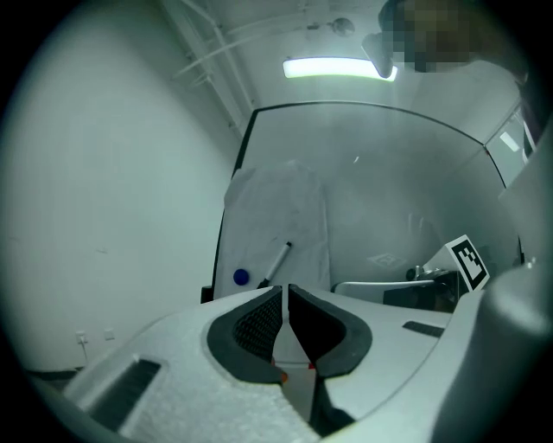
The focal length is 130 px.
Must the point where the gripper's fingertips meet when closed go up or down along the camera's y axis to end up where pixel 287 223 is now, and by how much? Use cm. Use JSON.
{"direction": "up", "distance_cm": 4.9}

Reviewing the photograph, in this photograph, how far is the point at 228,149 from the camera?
2119 millimetres

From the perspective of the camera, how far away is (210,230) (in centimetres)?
163.0

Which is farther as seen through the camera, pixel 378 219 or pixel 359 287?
pixel 378 219

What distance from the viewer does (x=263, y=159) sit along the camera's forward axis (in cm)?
30.5

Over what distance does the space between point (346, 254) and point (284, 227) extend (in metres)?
0.119

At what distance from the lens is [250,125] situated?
1.217 ft

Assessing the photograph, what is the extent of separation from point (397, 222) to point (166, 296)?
5.200ft

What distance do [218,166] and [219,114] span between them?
981mm

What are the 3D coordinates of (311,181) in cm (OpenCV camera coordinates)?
(6.1, -7.6, 23.7)

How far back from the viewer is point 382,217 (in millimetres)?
206

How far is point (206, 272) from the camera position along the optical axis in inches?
56.64

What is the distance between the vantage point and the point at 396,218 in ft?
0.651

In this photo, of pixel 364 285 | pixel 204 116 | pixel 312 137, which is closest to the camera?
pixel 364 285

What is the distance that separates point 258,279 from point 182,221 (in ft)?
4.776

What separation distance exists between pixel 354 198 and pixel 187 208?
163.5 cm

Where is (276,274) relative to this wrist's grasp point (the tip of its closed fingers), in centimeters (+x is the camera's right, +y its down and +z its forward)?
(-1.4, 3.9, 10.7)

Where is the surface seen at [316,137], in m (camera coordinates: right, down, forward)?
(0.096, -0.216, 0.295)

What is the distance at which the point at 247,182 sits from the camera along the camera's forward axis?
10.77 inches

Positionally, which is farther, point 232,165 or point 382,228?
point 232,165

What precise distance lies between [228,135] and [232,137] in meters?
0.143

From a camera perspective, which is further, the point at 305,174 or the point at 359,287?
the point at 305,174

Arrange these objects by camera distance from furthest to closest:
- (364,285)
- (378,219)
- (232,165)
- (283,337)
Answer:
(232,165) → (378,219) → (283,337) → (364,285)

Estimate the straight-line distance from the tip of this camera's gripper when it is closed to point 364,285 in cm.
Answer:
7.3

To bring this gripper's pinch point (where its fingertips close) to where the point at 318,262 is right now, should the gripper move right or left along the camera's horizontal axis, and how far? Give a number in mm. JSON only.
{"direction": "right", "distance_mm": 57}

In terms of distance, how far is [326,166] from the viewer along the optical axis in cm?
26.2

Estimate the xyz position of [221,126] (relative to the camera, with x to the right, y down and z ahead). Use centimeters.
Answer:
(-99.9, -164.4, 186.9)
